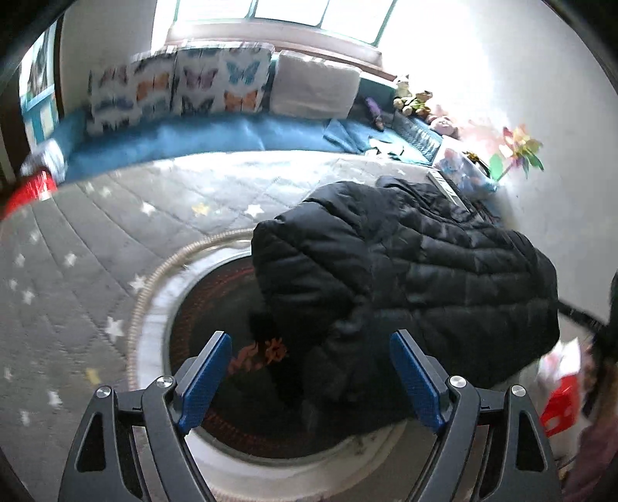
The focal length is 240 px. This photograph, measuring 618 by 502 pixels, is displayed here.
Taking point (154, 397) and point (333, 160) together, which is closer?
point (154, 397)

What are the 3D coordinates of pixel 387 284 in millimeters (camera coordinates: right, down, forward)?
(73, 19, 210)

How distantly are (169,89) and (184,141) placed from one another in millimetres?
539

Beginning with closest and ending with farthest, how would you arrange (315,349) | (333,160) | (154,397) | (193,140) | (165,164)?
(154,397)
(315,349)
(165,164)
(333,160)
(193,140)

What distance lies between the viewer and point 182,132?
1149 mm

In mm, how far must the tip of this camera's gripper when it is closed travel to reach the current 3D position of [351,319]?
63

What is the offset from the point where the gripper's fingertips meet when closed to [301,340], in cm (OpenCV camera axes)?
(-0.6, 2.6, 5.4)

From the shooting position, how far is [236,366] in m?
0.24

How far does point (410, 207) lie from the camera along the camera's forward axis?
1.029ft

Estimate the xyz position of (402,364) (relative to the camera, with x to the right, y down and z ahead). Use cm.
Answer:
(4.6, 5.0, 10.3)

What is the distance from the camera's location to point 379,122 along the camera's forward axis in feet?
5.98

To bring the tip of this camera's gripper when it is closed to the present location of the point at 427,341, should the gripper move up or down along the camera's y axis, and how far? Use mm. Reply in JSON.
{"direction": "down", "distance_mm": 40}

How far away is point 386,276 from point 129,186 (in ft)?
1.59

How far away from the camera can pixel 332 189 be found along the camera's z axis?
0.26 meters

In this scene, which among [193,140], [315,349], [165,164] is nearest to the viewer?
[315,349]

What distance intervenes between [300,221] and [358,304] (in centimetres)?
9.0

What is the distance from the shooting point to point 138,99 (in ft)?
3.24

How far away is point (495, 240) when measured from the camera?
0.36m

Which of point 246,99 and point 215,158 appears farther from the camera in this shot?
point 246,99

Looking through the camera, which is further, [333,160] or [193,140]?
[193,140]

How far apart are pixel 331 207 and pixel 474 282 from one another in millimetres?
223

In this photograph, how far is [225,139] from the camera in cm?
118.5

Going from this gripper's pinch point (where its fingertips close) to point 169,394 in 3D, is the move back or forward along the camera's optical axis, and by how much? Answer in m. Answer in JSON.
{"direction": "back", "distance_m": 0.064}

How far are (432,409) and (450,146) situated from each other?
2090 millimetres

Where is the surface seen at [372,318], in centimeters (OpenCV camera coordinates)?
(5.3, 4.5, 18.8)

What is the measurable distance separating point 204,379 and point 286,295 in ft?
0.37

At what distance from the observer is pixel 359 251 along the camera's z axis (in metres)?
0.21
